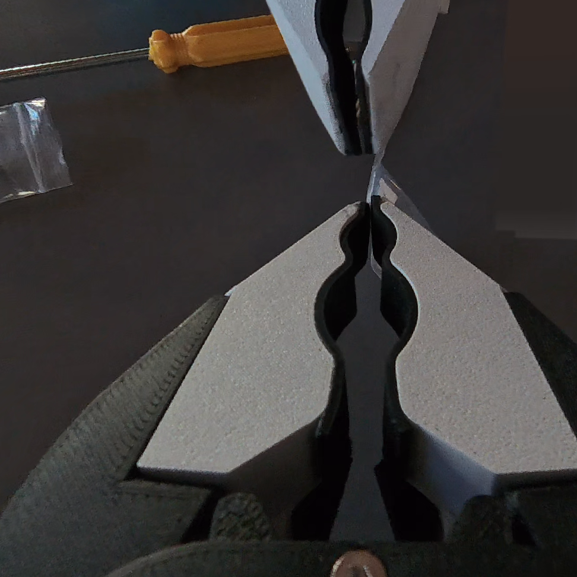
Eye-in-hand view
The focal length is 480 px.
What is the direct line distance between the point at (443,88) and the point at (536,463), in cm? approx. 20.1cm
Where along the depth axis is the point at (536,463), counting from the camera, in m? approx. 0.062m
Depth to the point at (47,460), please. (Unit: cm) approx. 7.6cm
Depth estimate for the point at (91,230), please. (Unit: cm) approx. 18.8cm
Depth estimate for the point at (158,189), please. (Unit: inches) approx. 7.7in
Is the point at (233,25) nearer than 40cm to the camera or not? yes
